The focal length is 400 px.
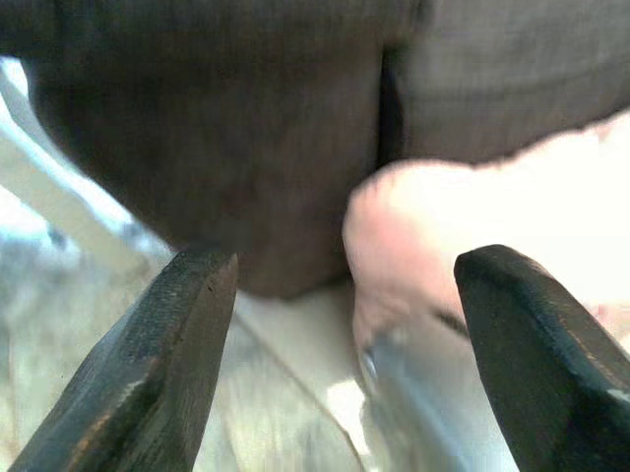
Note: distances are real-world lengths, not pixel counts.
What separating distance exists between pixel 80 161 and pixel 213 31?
0.140m

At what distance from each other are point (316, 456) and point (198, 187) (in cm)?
41.5

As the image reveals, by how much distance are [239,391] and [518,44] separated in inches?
21.30

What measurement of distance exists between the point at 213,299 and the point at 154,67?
0.502 ft

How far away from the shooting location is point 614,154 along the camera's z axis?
0.375 metres

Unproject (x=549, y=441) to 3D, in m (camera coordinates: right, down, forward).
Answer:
(0.037, 0.033, 0.063)

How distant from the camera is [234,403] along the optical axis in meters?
0.573

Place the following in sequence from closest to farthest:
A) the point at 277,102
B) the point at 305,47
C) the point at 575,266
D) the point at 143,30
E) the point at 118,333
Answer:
1. the point at 118,333
2. the point at 143,30
3. the point at 305,47
4. the point at 277,102
5. the point at 575,266

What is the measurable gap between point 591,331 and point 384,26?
0.198 metres

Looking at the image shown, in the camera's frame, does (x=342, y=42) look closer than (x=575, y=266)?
Yes

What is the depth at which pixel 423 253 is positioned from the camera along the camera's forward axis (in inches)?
13.41

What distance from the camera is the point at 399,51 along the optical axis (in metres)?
0.288

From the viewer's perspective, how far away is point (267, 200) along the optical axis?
33.6 centimetres

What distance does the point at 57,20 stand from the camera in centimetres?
15.6

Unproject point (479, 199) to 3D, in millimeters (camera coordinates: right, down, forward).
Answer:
(141, -29, 344)

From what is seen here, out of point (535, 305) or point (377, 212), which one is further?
point (377, 212)

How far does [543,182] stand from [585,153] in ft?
0.204

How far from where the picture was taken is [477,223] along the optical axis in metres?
0.341

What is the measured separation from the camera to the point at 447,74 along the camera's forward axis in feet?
0.971

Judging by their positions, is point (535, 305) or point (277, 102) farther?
point (277, 102)

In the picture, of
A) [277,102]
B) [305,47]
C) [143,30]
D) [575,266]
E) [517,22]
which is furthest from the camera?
[575,266]

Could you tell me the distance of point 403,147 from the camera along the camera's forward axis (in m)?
0.339

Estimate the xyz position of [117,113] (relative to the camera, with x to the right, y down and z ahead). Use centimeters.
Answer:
(-10.8, -6.4, 21.4)
